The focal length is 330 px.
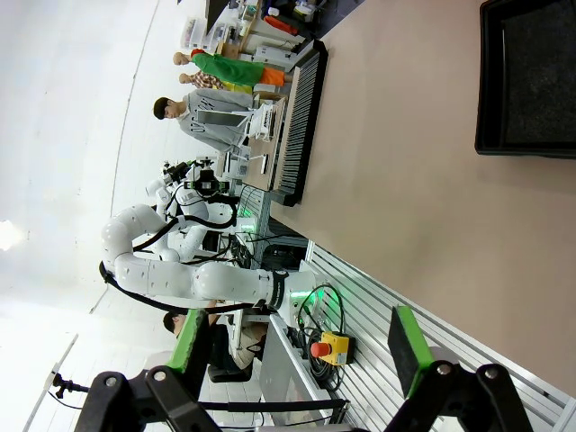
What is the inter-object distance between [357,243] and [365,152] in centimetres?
16.8

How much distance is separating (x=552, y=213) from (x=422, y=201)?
20.0cm

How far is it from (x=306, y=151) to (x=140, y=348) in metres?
3.94

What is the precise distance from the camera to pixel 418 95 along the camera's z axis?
0.43 m

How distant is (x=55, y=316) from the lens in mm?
3703

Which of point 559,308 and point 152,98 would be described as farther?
point 152,98

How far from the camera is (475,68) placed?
32.2cm

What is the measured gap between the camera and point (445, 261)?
1.165 ft

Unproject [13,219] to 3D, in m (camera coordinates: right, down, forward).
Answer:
(-4.794, -0.076, 4.129)

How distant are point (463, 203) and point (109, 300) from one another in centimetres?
556.6

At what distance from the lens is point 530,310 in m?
0.23

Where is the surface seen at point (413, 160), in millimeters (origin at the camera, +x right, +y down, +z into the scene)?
(179, -91, 438)

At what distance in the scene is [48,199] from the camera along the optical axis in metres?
4.35

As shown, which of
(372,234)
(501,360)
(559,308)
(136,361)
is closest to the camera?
(559,308)

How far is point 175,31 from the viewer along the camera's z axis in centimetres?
447.0

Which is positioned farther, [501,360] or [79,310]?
[79,310]

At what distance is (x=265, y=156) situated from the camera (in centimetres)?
207.2

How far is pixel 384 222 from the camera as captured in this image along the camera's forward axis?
49.2cm

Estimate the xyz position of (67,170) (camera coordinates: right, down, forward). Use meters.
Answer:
(-3.651, -0.870, 4.384)

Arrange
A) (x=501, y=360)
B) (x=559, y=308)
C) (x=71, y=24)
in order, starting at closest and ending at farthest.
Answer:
(x=559, y=308)
(x=501, y=360)
(x=71, y=24)

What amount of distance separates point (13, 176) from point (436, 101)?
6.10 meters

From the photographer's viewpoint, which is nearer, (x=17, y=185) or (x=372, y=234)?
(x=372, y=234)

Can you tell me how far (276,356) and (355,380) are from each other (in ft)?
1.58
